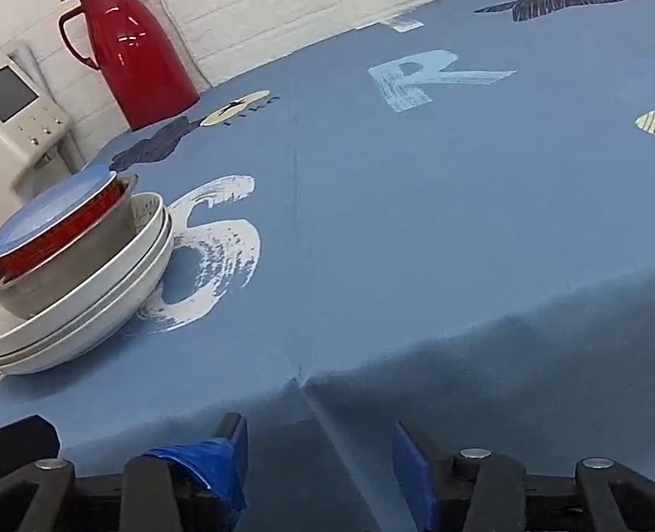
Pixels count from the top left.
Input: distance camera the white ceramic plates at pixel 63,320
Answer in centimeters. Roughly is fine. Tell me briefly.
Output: Estimated at 29 centimeters.
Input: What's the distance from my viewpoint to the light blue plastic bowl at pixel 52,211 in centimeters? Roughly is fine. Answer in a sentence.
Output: That's 33 centimeters.
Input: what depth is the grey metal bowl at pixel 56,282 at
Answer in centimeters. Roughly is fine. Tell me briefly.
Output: Approximately 30 centimeters.
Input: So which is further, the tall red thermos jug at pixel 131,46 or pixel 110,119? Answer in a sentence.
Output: It would be pixel 110,119.
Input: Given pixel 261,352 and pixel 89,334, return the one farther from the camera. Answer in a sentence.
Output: Pixel 89,334 is deeper.
